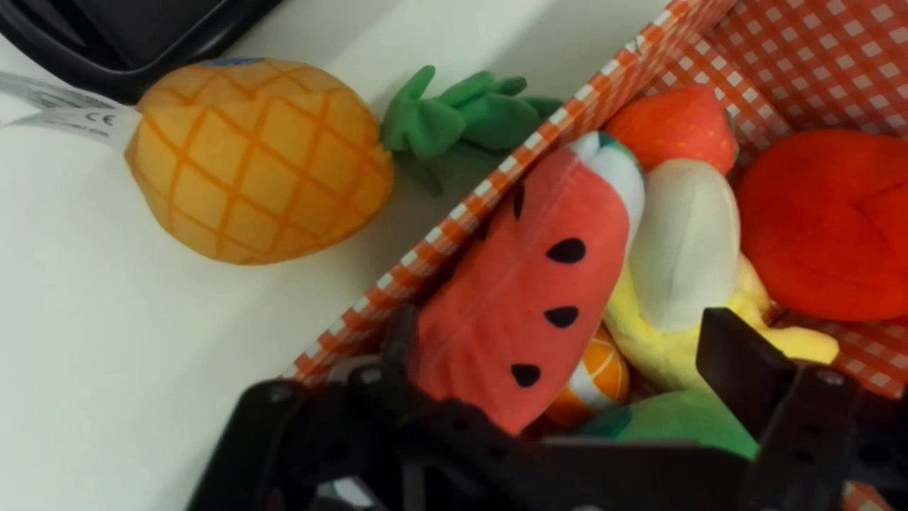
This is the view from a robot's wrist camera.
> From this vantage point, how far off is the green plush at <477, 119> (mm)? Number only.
205
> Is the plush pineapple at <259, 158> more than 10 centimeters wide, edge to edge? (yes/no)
No
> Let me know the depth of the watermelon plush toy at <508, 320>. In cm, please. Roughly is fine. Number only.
16
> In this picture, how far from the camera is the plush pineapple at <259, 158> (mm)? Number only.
176
